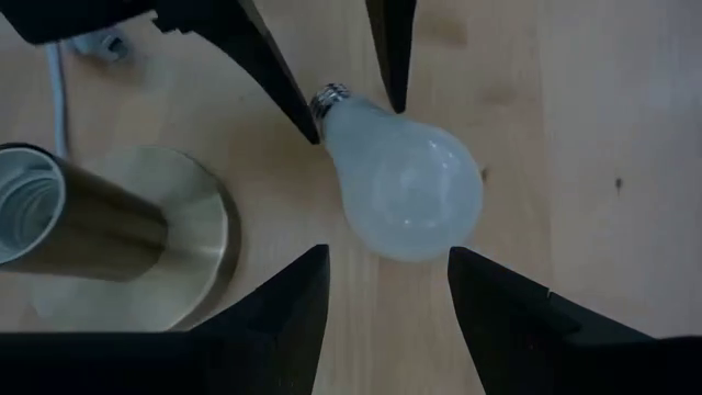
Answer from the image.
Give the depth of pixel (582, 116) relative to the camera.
19.9 cm.
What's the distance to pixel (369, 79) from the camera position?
20.8 cm.
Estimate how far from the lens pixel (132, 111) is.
20.6 cm.
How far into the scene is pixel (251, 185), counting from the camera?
19.2 cm.
